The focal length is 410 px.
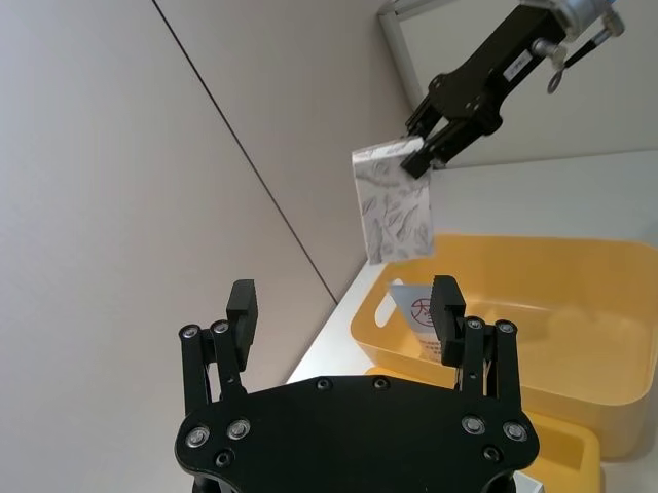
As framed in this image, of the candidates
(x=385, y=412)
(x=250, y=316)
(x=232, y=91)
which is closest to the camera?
(x=385, y=412)

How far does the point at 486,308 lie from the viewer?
56.4 cm

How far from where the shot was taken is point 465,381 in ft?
0.436

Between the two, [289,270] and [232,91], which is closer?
[232,91]

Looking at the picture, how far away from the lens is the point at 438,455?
99 millimetres

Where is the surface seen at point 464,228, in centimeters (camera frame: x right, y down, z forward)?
(24.7, -3.4, 73.6)

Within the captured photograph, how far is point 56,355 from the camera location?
1.238 feet

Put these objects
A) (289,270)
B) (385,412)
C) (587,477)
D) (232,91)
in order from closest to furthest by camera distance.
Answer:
(385,412)
(587,477)
(232,91)
(289,270)

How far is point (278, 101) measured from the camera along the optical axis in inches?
22.86

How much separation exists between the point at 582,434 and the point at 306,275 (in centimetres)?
42.3

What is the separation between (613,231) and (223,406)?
669 mm

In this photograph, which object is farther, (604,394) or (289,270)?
(289,270)

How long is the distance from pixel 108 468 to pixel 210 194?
322 millimetres

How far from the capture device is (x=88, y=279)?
398mm

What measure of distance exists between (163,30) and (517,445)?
0.501 metres

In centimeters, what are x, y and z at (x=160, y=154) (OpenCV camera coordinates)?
(-18.8, -10.4, 45.1)

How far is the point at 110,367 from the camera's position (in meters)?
0.418

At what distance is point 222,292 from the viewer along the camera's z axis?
53.0cm

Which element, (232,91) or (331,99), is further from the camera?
(331,99)

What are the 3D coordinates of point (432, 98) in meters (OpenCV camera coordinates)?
(0.086, -0.124, 0.334)

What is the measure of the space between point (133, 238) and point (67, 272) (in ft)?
0.234

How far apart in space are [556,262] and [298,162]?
0.380 meters

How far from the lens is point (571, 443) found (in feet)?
1.157
